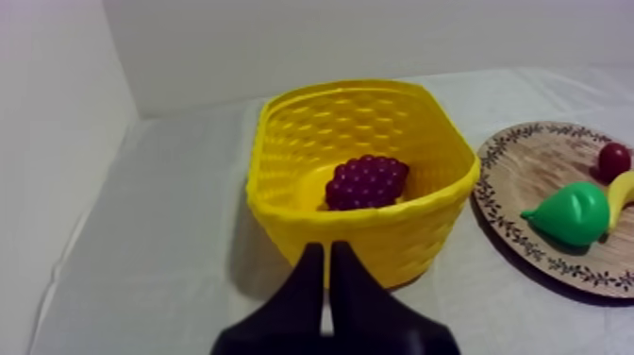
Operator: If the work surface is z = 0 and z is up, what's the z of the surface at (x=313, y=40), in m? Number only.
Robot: 0.094
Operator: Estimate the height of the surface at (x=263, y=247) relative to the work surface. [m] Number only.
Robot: 0.000
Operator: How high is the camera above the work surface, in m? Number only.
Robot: 0.287
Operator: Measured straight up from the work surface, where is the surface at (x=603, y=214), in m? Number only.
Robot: 0.054
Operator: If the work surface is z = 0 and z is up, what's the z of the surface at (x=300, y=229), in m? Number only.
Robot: 0.104
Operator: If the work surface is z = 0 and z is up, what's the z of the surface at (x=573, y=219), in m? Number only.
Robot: 0.047
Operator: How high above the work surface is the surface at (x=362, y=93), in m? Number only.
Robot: 0.095
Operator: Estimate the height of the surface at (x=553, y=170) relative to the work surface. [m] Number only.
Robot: 0.000
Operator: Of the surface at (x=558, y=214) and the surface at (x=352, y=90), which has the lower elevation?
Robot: surface at (x=558, y=214)
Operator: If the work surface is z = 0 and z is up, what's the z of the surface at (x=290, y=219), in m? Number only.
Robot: 0.112
